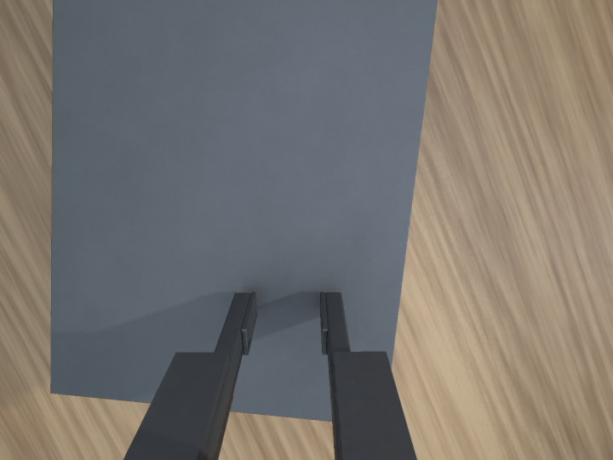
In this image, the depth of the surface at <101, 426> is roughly 23.3 cm.
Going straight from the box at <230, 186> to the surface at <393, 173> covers 7.4 cm.
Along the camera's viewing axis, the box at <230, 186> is 17.0 cm out.
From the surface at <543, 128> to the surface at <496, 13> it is 6.7 cm.
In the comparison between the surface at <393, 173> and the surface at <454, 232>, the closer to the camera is the surface at <393, 173>.
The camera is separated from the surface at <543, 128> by 20.5 cm.
